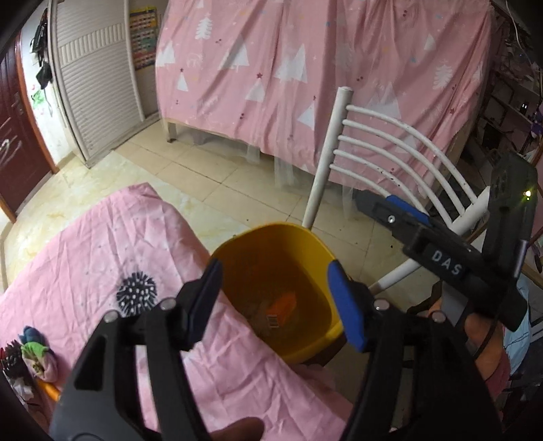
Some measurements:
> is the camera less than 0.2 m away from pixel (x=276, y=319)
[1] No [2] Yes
1
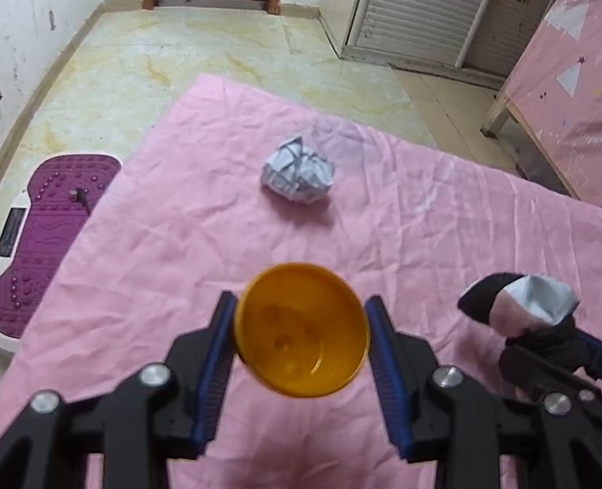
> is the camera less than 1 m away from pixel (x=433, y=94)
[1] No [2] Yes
1
